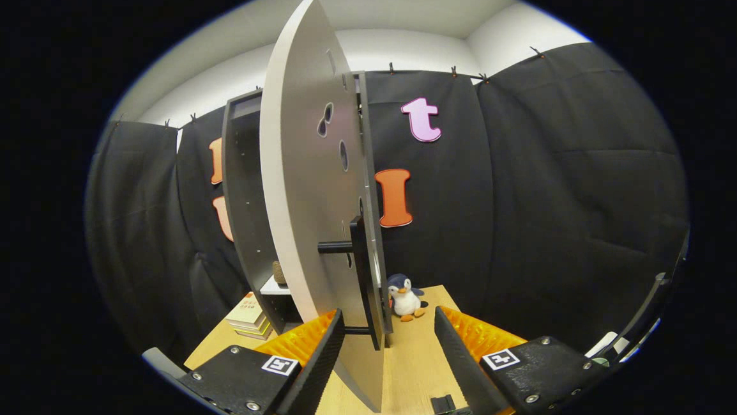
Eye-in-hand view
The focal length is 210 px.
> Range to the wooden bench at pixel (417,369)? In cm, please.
41.6 cm, roughly.
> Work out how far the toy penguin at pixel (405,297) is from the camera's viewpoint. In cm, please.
Roughly 67.4 cm from the viewpoint.
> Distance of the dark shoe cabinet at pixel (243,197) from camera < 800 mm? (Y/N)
Y
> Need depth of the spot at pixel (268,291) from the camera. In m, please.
Somewhere near 0.486 m.
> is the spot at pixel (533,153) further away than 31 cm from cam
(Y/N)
Y
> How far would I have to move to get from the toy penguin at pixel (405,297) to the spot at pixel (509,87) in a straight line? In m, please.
Looks like 1.186 m.
